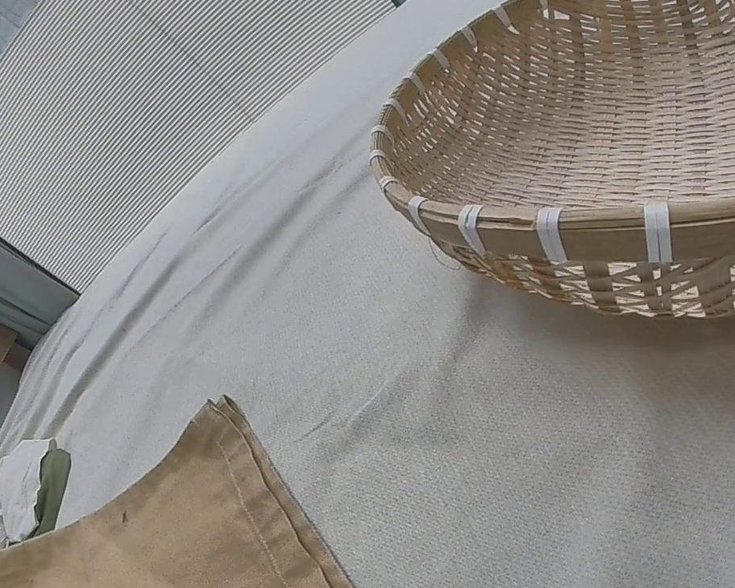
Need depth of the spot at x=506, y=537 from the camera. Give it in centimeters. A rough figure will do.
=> 14 cm
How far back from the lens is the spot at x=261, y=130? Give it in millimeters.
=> 850 mm
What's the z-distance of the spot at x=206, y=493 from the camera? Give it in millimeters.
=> 242 mm
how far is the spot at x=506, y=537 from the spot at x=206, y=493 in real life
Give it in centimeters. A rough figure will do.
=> 20 cm
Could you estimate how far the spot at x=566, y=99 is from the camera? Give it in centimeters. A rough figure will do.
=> 29 cm
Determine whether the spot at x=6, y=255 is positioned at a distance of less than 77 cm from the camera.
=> No
